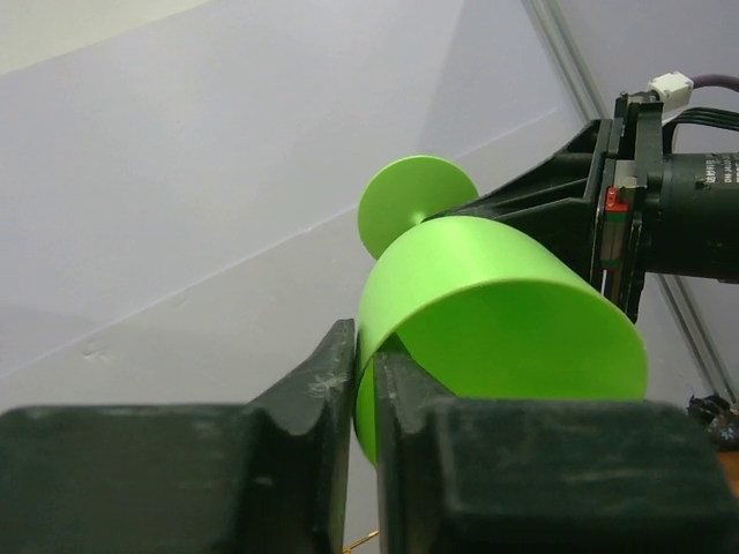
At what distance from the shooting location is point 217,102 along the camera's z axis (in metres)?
0.628

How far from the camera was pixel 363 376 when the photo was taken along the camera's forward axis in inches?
4.57

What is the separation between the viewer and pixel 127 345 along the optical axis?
1.934 feet

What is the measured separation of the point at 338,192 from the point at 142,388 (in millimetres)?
378

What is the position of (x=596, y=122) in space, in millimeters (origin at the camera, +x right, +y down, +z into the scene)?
(120, -83, 237)

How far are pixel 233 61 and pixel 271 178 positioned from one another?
0.569ft

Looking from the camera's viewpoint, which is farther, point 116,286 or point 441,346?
point 116,286

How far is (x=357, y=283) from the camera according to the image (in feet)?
2.173

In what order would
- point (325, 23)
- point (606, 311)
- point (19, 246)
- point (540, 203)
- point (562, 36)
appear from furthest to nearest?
point (562, 36) → point (325, 23) → point (19, 246) → point (540, 203) → point (606, 311)

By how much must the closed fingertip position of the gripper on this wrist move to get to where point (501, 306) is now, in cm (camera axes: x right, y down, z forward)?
(5.2, -0.7, 2.0)

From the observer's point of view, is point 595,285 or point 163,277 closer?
point 595,285

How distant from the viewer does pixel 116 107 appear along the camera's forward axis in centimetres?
59.9

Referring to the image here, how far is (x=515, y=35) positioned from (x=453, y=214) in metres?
0.662

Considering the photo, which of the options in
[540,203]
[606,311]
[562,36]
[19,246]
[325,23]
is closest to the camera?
[606,311]

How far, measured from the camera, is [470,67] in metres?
0.717

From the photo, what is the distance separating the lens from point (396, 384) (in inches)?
3.62

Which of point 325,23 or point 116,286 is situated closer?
point 116,286

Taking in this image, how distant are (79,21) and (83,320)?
1.310ft

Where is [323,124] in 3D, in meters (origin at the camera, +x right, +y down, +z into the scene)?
(-0.067, -0.226, 0.661)

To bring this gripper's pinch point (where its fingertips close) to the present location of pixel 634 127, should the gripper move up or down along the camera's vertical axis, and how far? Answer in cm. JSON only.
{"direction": "up", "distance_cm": 9.3}

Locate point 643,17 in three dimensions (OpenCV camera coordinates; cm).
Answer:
(37.8, -36.1, 61.8)

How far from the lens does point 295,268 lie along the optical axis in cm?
64.4

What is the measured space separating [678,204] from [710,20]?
0.546m

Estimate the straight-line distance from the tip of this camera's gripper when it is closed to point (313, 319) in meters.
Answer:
0.504

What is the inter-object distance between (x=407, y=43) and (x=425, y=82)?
66 millimetres

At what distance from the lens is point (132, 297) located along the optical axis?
594 millimetres

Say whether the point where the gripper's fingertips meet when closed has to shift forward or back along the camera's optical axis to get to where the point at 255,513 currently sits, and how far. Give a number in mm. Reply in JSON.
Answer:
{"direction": "back", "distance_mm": 109}
